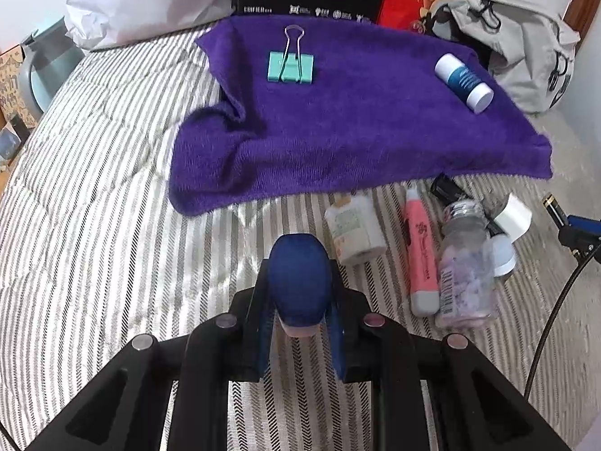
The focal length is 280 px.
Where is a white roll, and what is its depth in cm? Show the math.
Location: (354, 232)
Opposite edges: (345, 195), (364, 262)
Size in the image = √((364 − 345)² + (262 − 195)²) = 70 px
Actual size ≈ 3.9 cm
Depth = focal length × actual size ÷ size in the image = 280 × 3.9 ÷ 70 = 15.6 cm
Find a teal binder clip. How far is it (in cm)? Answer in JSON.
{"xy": [291, 66], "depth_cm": 23.7}
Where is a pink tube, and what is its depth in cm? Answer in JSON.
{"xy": [422, 254], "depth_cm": 15.5}
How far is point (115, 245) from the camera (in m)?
0.145
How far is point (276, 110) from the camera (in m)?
0.219
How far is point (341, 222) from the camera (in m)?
0.148
